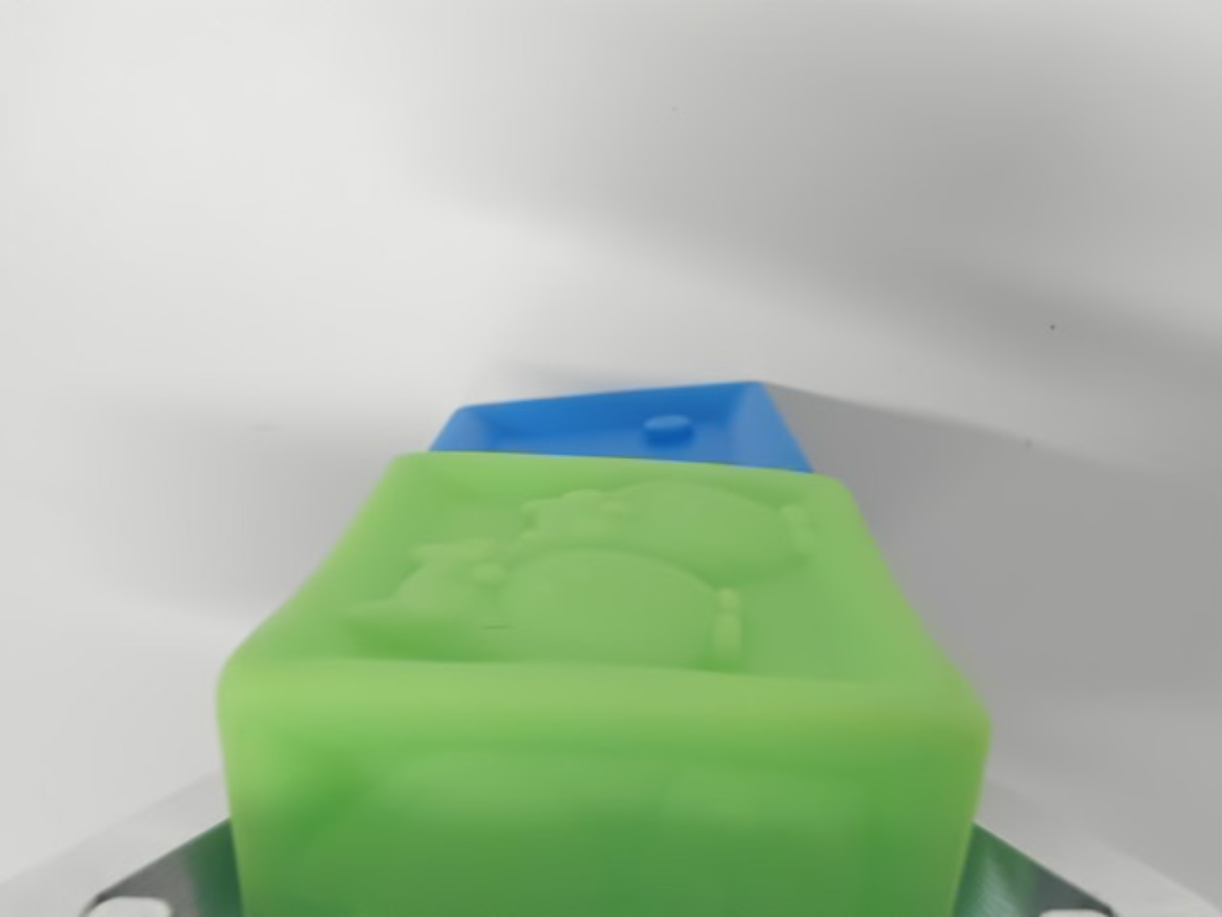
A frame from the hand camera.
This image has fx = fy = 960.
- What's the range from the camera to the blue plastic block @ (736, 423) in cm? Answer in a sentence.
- The depth is 15.4cm.
